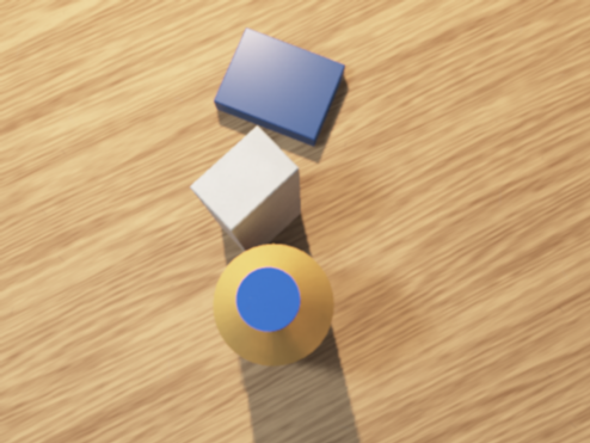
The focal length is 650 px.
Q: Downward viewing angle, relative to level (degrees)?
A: Around 80°
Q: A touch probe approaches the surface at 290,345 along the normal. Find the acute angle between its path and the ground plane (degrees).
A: Around 31°
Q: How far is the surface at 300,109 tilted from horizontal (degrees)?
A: Around 0°
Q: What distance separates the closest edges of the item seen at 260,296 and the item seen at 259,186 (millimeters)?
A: Around 12 millimetres
